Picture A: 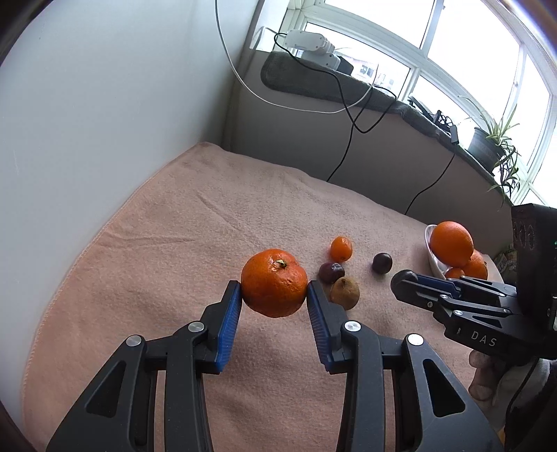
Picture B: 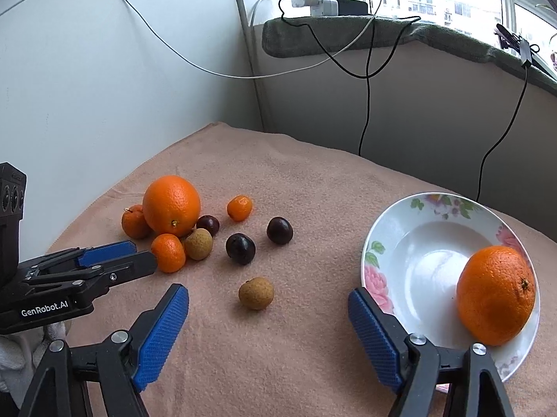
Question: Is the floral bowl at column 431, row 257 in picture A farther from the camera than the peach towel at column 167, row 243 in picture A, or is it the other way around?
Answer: the floral bowl

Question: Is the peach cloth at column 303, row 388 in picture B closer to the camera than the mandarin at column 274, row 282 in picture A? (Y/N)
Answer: N

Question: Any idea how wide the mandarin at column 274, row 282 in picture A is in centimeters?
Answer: 3.7cm

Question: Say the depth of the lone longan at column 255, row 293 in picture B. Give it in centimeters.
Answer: 17.2cm

